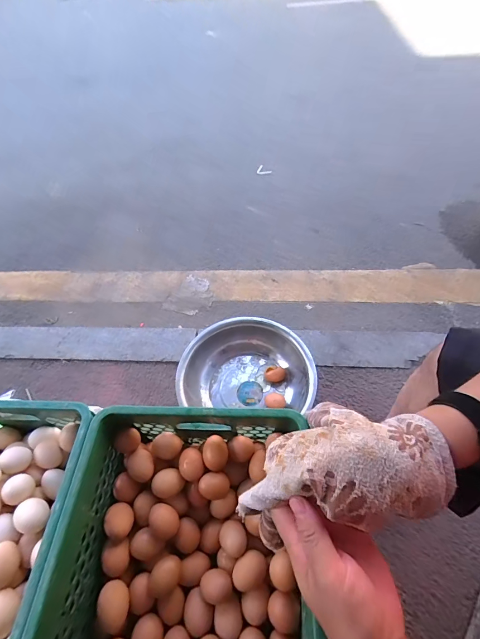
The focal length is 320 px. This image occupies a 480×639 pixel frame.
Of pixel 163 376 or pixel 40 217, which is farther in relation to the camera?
pixel 40 217

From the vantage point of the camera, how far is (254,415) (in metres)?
0.466

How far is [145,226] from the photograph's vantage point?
1308mm

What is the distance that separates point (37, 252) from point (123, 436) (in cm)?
111.0

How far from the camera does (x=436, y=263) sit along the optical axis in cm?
109.3

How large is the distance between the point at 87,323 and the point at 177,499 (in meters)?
0.748

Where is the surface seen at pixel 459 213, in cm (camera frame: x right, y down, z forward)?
(83.4, -40.2, 121.1)

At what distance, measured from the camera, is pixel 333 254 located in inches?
45.60

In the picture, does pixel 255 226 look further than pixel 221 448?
Yes

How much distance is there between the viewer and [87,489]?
444mm

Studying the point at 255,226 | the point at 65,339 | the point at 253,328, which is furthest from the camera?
the point at 255,226

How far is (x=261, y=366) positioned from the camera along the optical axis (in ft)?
2.928

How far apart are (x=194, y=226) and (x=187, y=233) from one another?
0.057 metres

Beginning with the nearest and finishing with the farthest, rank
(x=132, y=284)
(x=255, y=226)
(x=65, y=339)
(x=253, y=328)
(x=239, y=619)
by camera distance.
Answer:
(x=239, y=619)
(x=253, y=328)
(x=65, y=339)
(x=132, y=284)
(x=255, y=226)

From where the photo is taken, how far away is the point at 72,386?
0.893 meters

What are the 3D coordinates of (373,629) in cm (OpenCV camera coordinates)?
(8.8, 20.4, 21.0)

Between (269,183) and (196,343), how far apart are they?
3.219 ft

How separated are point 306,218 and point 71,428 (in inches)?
43.66

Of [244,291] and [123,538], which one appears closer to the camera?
[123,538]

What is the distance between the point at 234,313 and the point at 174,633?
764 millimetres

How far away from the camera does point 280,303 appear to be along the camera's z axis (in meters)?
1.055

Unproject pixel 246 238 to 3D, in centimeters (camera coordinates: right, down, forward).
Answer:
(2.8, -32.1, 125.9)

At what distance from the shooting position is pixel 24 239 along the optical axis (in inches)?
52.35
